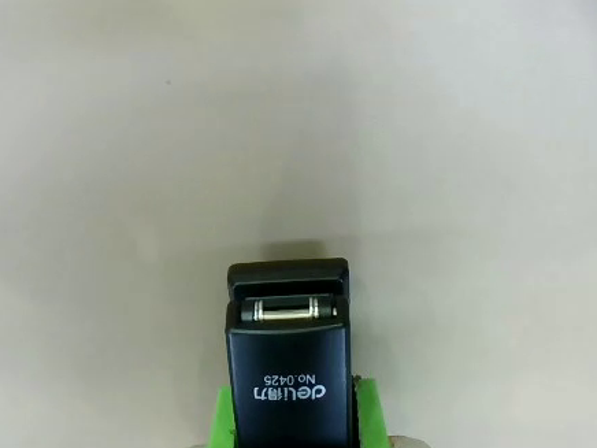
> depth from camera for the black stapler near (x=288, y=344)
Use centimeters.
approximately 10.9 centimeters
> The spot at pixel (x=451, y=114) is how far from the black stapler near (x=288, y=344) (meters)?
approximately 0.080 meters
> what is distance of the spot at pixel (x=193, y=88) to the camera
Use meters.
approximately 0.129 meters
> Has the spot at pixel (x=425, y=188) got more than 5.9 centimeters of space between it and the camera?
yep
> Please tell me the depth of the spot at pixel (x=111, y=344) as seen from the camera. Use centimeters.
approximately 15.8 centimeters
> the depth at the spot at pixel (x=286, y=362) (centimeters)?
approximately 11.0 centimeters
